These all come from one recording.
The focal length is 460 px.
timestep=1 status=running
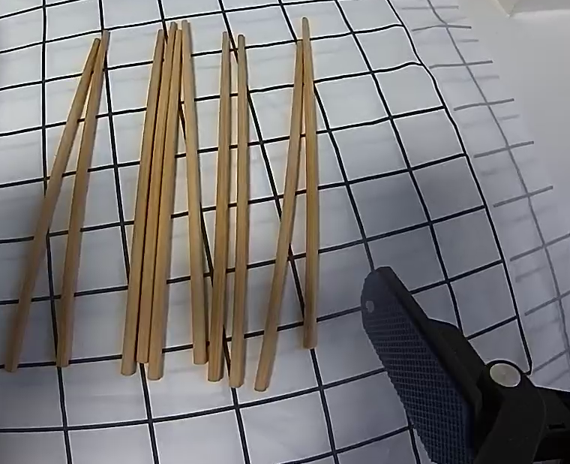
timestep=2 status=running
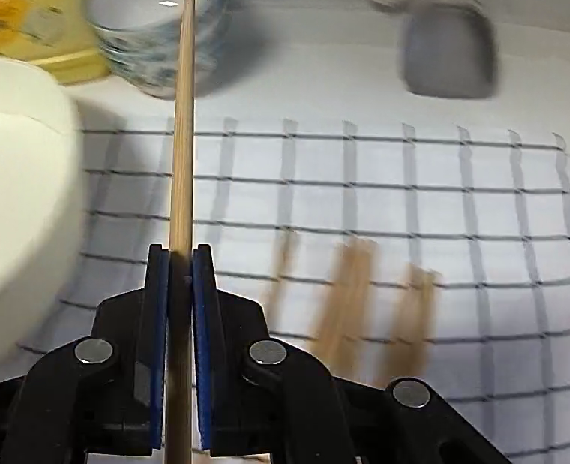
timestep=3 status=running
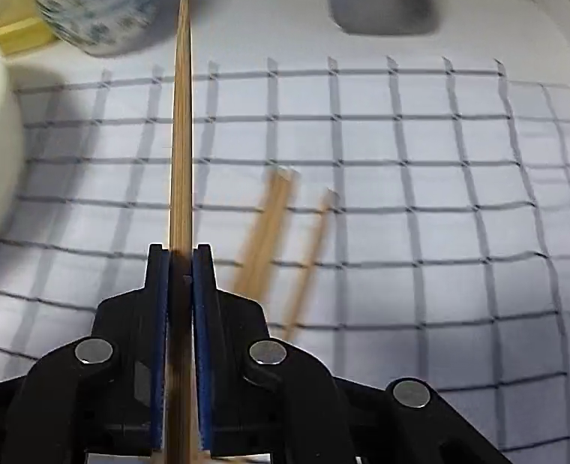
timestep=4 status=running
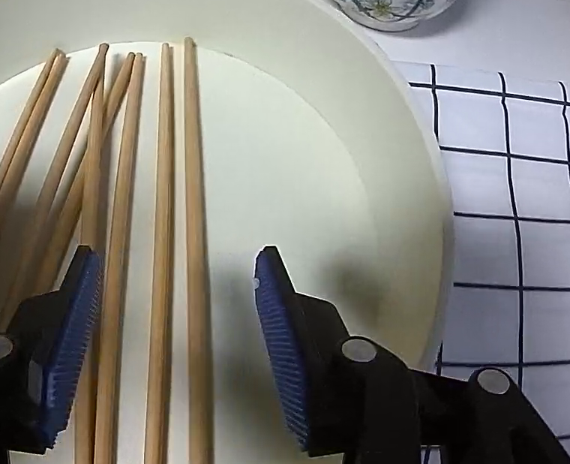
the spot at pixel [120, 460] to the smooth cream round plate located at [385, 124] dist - 17.0 cm
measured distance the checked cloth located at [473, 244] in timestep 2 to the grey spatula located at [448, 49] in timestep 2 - 16.1 cm
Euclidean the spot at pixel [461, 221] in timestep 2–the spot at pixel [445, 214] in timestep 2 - 1.4 cm
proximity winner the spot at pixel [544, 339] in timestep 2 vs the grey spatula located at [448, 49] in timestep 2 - the spot at pixel [544, 339] in timestep 2
